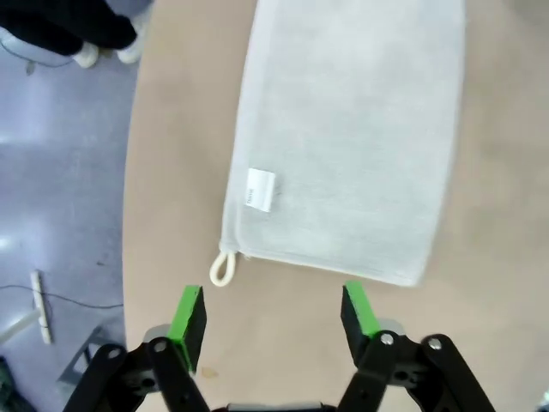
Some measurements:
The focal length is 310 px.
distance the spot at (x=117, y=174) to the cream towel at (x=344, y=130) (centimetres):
121.9
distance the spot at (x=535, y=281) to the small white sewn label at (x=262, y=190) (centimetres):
31.0
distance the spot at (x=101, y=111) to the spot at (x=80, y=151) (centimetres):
21.6
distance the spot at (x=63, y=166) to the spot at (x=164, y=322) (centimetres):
133.3
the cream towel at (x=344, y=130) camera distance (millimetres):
240
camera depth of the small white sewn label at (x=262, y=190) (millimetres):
258
